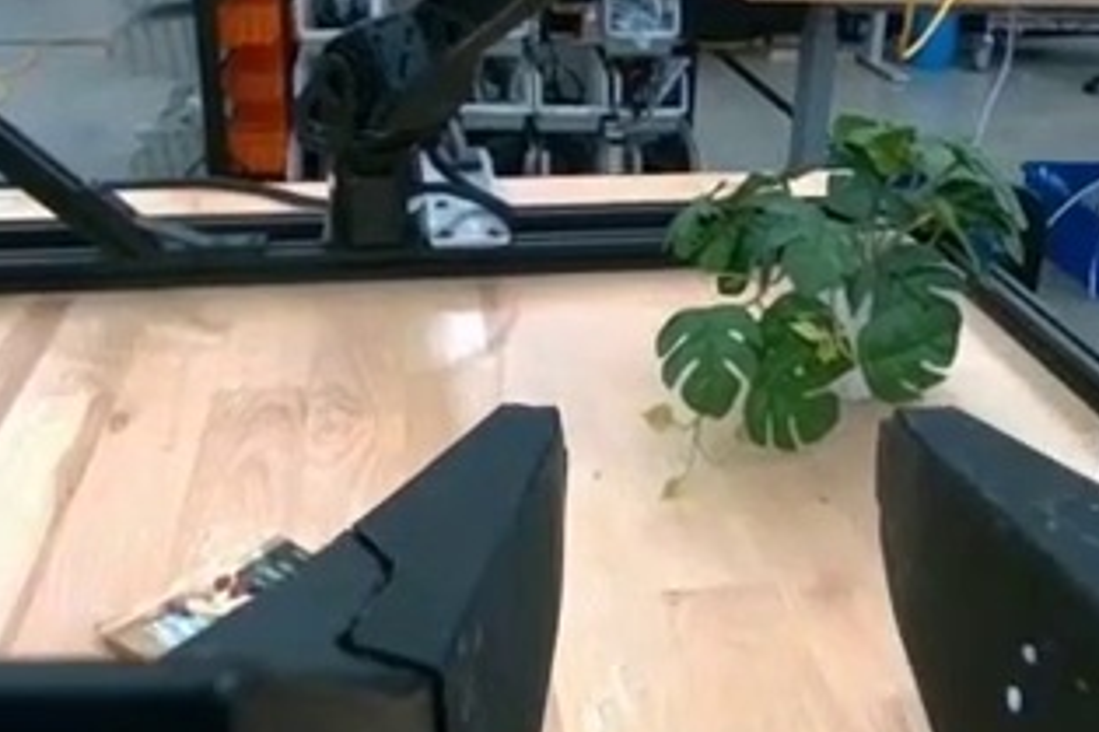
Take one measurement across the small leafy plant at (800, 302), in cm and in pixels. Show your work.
True size ≈ 19.4 cm
Edge pixels: (664, 381), (1007, 184)
Size in pixels = √((1007 − 664)² + (381 − 184)²) = 396 px
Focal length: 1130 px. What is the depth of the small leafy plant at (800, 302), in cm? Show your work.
Depth = focal length × true size ÷ size in pixels = 1130 × 19.4 ÷ 396 = 55.4 cm
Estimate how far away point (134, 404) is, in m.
0.550
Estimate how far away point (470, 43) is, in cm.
61.8
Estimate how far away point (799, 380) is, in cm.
51.3
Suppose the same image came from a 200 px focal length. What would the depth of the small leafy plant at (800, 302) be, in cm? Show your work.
Depth = focal length × true size ÷ size in pixels = 200 × 19.4 ÷ 396 = 9.8 cm
